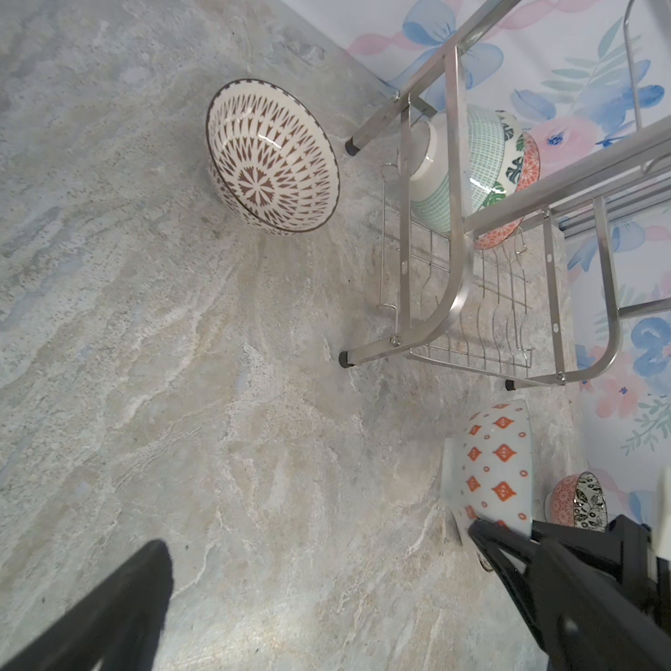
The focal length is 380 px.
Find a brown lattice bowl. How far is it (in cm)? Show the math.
Position in the image: (273, 166)
Edges: (209, 160), (333, 152)
Size in the image = √((333 − 209)² + (160 − 152)²) = 124 px
Physical size ≈ 10.4 cm
Depth = focal length × physical size ÷ size in the image = 380 × 10.4 ÷ 124 = 31.9 cm
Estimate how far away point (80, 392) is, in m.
0.24
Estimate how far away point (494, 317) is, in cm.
57.0
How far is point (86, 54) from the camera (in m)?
0.27
